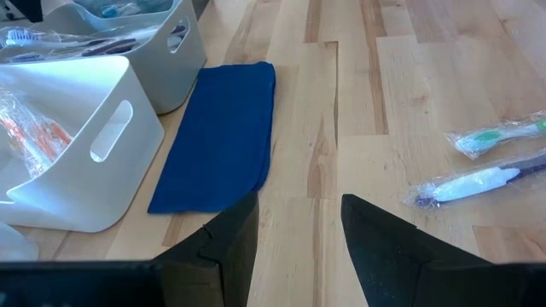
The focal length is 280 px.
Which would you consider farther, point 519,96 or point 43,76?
point 43,76

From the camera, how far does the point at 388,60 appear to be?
29.8 cm

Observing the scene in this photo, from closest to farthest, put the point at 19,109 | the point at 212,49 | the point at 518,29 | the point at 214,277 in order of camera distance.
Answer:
the point at 214,277, the point at 19,109, the point at 518,29, the point at 212,49

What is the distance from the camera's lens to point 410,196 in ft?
0.652

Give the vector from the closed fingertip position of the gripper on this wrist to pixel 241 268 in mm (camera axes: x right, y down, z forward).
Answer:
(-20, 12, -33)

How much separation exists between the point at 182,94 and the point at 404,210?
25.1 centimetres

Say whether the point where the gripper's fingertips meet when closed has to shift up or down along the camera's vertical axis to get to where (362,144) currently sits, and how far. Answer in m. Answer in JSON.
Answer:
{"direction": "up", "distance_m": 0.029}

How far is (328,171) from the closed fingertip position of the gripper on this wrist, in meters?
0.120

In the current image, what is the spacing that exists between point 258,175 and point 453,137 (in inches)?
6.17

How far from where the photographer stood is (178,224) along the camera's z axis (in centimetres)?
21.9

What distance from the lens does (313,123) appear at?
0.853 feet

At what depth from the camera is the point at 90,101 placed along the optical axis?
0.925 feet

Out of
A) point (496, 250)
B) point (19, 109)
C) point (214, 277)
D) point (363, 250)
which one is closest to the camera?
point (214, 277)

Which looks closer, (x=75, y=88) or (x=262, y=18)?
(x=75, y=88)

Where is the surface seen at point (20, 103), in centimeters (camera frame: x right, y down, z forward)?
(-23.7, -4.9, 25.4)

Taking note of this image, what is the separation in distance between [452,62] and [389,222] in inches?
10.71

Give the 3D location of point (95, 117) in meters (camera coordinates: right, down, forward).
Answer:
(-0.127, -0.027, 0.194)

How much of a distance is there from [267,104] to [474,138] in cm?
17.9

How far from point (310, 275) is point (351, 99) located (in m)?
0.170

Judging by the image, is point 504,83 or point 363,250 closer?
point 363,250

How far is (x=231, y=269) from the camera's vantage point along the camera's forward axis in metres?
0.067

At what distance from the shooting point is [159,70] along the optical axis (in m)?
0.269

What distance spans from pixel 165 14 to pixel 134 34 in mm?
47

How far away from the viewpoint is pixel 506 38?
284mm

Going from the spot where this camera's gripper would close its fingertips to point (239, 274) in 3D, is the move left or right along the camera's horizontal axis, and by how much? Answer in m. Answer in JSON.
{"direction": "left", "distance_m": 0.020}

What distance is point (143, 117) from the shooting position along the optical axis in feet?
0.817

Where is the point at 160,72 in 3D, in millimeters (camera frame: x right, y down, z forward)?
(-113, -83, 271)
